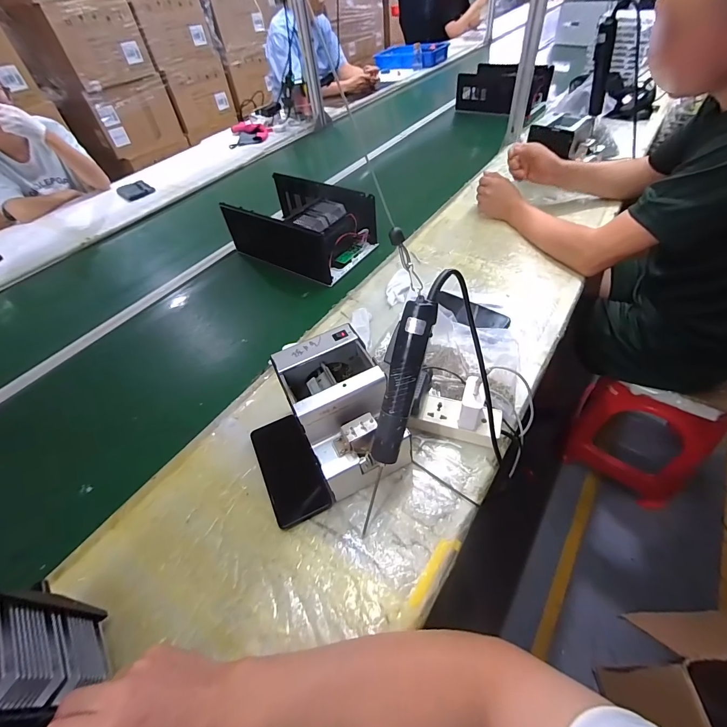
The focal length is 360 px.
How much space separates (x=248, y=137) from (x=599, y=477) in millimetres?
1879

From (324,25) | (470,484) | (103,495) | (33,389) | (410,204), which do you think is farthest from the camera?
(324,25)

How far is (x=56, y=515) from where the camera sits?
82.2cm

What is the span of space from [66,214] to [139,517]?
3.995 ft

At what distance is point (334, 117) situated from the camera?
5.665ft

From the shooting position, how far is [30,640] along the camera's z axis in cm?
30.5

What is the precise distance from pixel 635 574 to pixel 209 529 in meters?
1.196

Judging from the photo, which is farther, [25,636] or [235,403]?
[235,403]

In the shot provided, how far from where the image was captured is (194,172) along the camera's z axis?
143.5cm

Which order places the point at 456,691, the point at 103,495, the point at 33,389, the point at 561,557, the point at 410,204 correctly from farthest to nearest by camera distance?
the point at 410,204, the point at 561,557, the point at 103,495, the point at 33,389, the point at 456,691

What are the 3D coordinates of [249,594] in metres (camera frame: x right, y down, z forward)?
(-0.138, 0.279, 0.432)

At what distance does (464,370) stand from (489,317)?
6.62 inches

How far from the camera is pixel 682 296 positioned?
0.780 metres

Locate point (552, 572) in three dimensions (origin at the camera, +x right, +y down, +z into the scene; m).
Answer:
(0.552, 0.609, 1.045)

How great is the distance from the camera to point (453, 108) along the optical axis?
163.7cm

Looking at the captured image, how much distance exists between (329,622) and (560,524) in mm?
992

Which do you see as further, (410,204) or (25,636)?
(410,204)

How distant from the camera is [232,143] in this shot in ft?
4.999

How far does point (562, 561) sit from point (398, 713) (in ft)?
3.101

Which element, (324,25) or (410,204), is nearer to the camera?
(410,204)

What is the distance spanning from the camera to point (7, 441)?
0.749 meters

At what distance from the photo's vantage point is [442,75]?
7.023ft

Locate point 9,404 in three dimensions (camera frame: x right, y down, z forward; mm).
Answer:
(-721, 84, 731)
